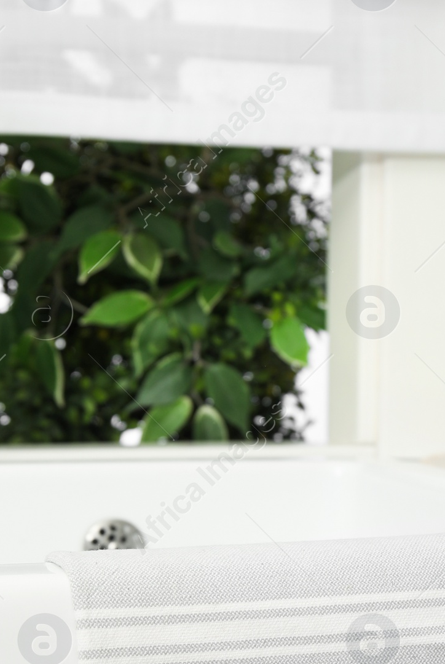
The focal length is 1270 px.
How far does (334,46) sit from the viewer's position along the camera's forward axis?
1.15 meters

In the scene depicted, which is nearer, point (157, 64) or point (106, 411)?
point (157, 64)

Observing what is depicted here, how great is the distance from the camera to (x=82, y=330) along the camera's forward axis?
6.06 ft

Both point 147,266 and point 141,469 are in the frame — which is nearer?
point 141,469

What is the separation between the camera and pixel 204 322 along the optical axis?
1.51 m

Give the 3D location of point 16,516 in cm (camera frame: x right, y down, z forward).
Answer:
(-16, 14, 95)

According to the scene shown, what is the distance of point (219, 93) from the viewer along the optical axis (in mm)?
1124

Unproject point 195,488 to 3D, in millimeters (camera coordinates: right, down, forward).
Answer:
(-21, 123, 992)

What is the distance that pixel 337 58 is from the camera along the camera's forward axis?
115 centimetres

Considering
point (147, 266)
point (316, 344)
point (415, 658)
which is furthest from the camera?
point (316, 344)

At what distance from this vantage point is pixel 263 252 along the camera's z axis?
1.87 metres

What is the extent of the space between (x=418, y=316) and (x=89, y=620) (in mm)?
779

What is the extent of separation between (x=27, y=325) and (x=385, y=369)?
60 cm

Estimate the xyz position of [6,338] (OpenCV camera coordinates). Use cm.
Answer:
(-27, 1, 157)

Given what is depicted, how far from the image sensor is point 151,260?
1.46 meters

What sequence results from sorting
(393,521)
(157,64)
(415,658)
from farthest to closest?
(157,64) → (393,521) → (415,658)

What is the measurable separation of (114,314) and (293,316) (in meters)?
0.25

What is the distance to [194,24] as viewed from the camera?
1.12 meters

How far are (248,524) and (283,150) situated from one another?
1.02 m

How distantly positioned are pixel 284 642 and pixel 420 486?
0.45 meters

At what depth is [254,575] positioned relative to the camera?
487 millimetres

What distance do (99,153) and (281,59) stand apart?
2.42 ft

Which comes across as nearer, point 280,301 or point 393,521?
point 393,521
